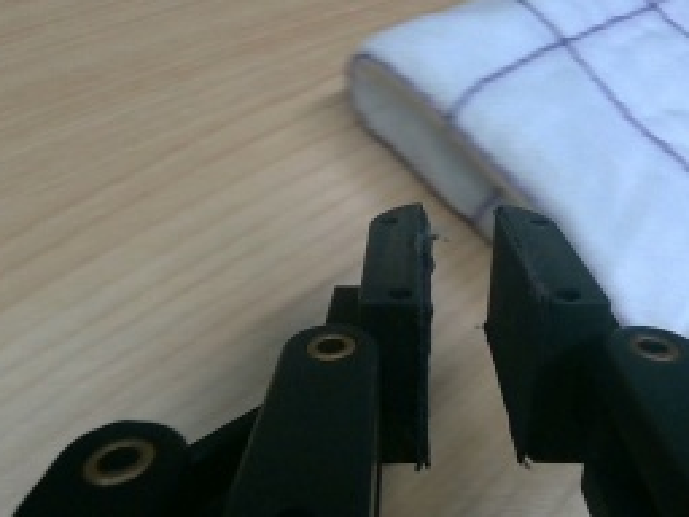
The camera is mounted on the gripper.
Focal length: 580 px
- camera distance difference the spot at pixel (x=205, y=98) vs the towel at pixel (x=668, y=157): 25 mm.
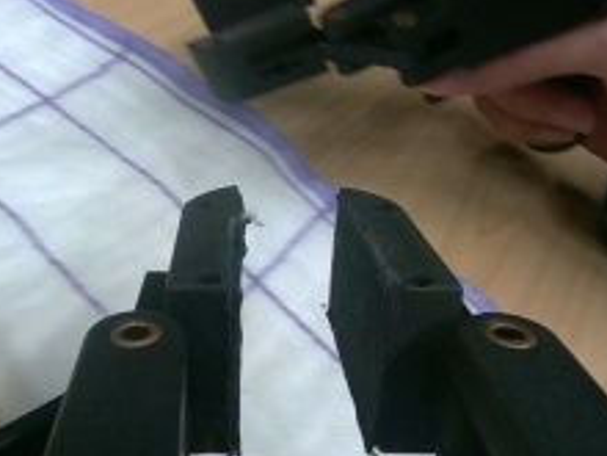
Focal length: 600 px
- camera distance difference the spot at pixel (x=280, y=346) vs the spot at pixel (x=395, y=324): 96 mm.
